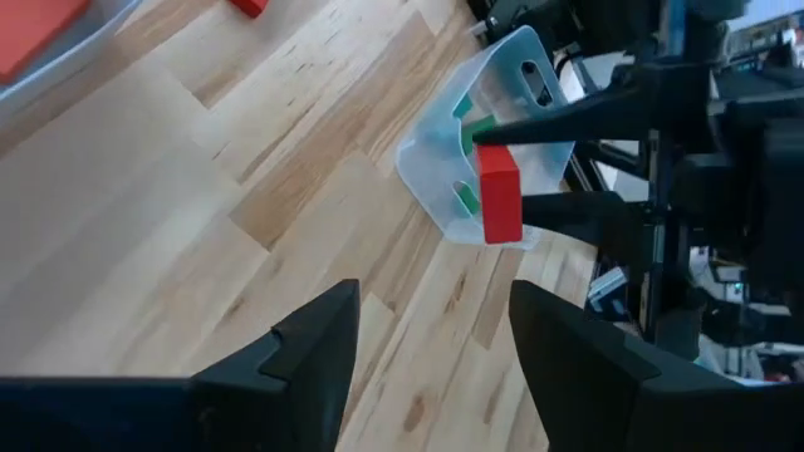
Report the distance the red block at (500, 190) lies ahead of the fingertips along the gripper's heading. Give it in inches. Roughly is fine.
3 inches
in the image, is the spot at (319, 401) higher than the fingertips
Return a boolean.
false
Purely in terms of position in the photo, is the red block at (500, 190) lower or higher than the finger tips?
higher
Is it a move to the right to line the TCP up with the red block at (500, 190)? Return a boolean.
true
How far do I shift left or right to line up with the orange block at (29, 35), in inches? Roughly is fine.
left: 7 inches
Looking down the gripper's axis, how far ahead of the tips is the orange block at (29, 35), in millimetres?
110 millimetres
